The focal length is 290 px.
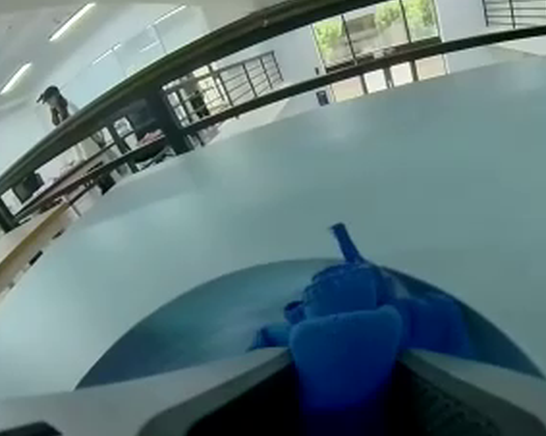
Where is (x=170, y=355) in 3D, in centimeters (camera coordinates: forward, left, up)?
(18.4, 6.9, -8.9)

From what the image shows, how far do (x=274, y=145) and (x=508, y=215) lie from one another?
0.411m

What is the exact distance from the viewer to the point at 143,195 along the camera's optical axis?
608 millimetres

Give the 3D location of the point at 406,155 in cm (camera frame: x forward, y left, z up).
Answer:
(30.2, -15.1, 7.3)

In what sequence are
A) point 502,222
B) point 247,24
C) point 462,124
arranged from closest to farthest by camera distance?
point 502,222 → point 462,124 → point 247,24

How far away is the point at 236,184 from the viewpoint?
436 millimetres

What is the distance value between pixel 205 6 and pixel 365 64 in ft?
17.083

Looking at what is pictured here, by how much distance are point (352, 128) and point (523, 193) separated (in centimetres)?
30.6

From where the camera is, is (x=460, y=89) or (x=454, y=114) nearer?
(x=454, y=114)

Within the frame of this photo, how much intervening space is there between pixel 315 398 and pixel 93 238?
1.812ft

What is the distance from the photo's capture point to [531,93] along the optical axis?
301 mm

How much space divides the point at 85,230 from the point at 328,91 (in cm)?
807.9

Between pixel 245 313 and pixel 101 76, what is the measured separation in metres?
6.219

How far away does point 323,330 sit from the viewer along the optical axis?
0.092m

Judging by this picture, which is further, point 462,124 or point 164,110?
point 164,110

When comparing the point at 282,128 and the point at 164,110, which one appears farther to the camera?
the point at 164,110

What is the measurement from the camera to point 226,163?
547 millimetres

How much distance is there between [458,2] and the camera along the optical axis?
16.535 ft

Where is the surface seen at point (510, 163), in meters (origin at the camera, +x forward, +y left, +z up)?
(0.209, -0.220, 0.051)

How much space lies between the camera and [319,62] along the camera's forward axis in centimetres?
659.4

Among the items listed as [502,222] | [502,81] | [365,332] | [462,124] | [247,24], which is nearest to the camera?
[365,332]

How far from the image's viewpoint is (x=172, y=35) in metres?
4.686

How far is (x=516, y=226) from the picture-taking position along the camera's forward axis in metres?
0.155
